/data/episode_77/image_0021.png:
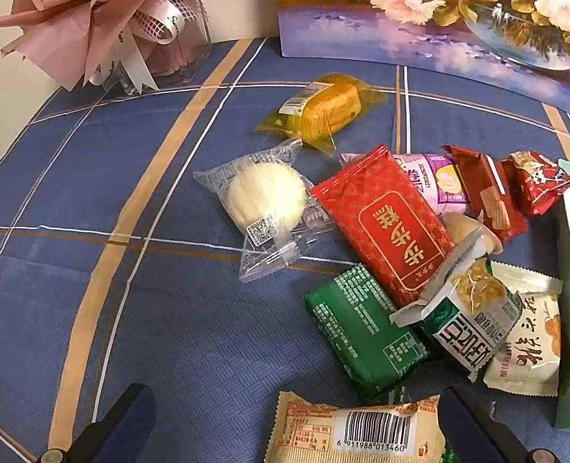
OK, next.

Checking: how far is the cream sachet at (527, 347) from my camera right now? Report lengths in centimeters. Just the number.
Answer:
15.8
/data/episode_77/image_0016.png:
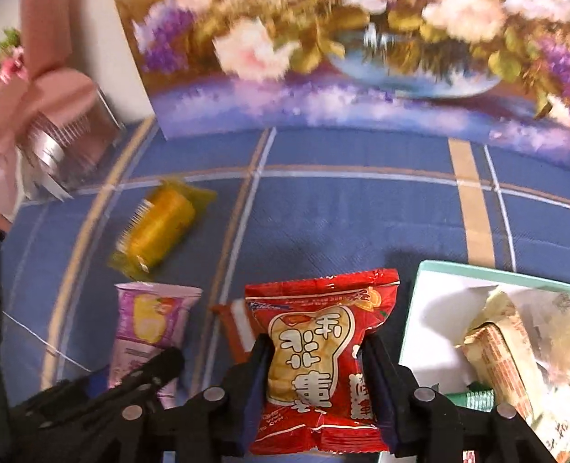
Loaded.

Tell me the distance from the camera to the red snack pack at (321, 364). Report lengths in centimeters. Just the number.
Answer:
8.8
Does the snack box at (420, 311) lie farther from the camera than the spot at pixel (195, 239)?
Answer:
No
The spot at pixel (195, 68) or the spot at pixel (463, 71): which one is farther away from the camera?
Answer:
spot at pixel (195, 68)
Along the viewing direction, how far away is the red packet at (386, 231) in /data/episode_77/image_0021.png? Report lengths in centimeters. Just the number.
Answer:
20.3
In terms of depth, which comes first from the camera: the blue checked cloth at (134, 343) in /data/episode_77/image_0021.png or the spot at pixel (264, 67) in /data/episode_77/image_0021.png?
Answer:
blue checked cloth at (134, 343) in /data/episode_77/image_0021.png
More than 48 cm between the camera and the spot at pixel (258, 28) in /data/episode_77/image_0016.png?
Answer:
No
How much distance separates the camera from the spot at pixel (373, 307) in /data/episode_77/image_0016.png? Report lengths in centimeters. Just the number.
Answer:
10.1
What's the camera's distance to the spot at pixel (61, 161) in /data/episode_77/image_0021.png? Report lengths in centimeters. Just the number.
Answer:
36.6
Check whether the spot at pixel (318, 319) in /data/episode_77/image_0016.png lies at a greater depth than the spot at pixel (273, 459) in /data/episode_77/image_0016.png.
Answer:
No
